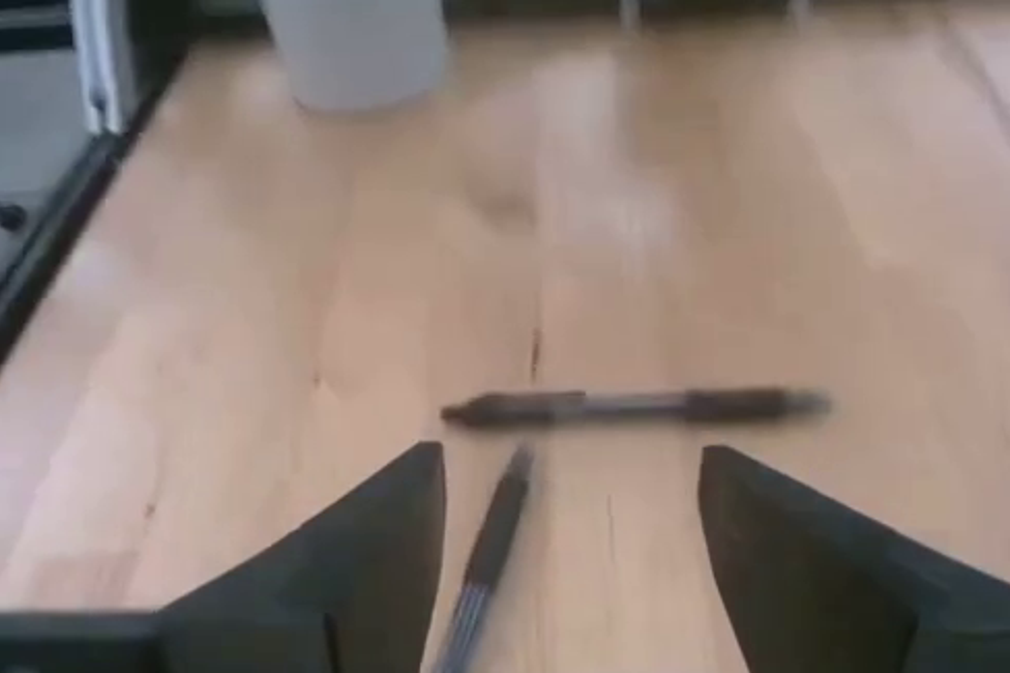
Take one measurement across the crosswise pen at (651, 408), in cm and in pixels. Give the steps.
True span ≈ 14.4 cm
Endpoints: (441, 412), (830, 405)
Span in the image = sqrt((830 - 441)^2 + (412 - 405)^2) = 389 px
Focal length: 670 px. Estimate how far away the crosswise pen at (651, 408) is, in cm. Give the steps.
Distance = focal length * true span / span in the image = 670 * 14.4 / 389 = 24.8 cm
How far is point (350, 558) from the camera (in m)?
0.065
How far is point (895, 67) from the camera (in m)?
0.386
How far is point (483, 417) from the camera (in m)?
0.250
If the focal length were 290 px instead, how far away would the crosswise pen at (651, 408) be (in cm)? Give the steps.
Distance = focal length * true span / span in the image = 290 * 14.4 / 389 = 10.7 cm
